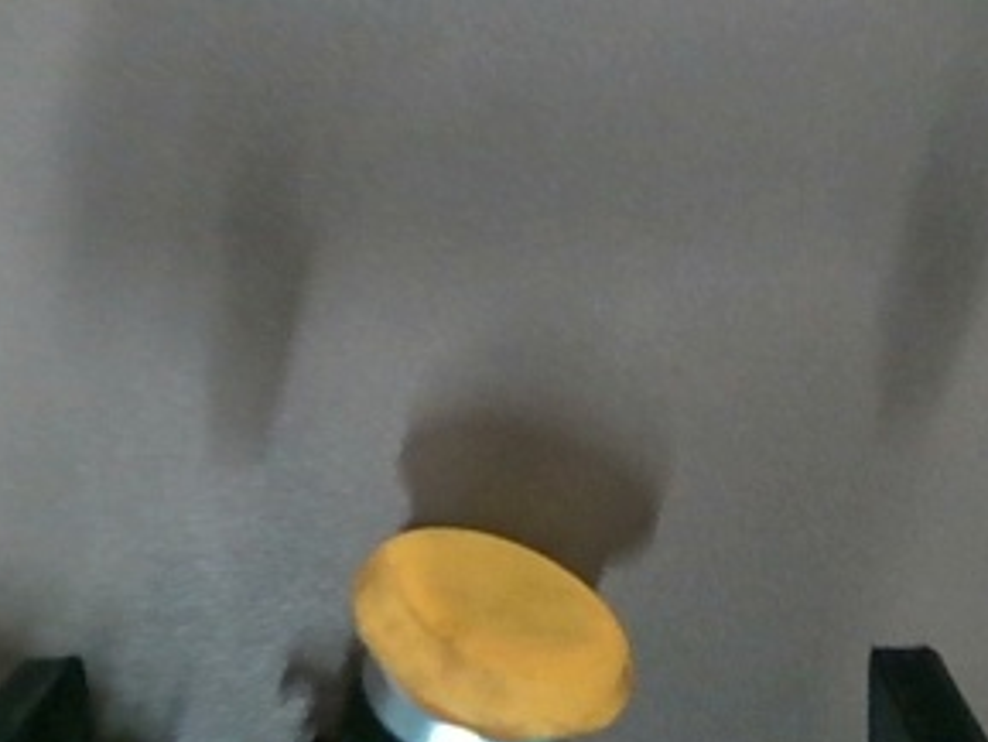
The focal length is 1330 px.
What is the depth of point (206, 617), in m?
0.191
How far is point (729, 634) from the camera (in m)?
0.194
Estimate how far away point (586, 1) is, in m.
0.176
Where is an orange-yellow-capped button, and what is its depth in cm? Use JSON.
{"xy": [487, 641], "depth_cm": 16.5}
